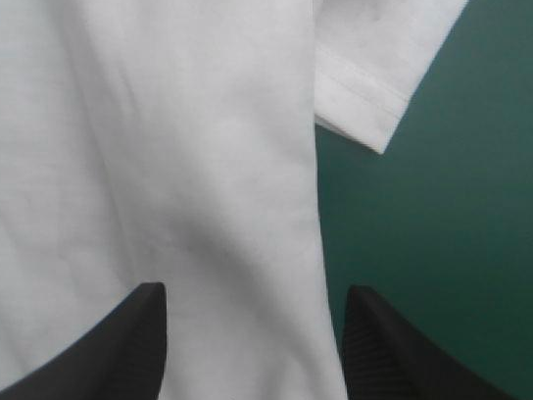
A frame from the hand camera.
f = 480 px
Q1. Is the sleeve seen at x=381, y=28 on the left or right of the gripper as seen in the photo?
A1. right

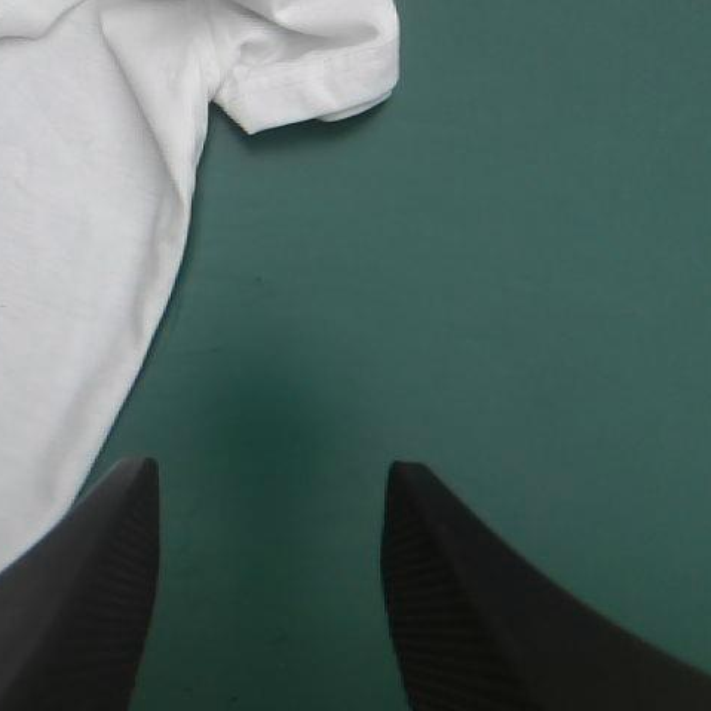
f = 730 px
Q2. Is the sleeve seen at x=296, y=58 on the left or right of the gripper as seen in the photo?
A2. right

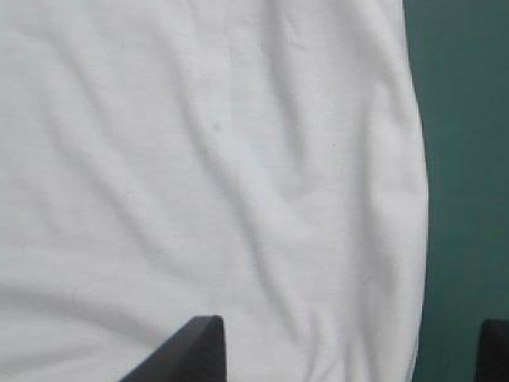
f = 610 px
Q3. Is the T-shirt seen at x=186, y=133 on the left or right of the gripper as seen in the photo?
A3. left

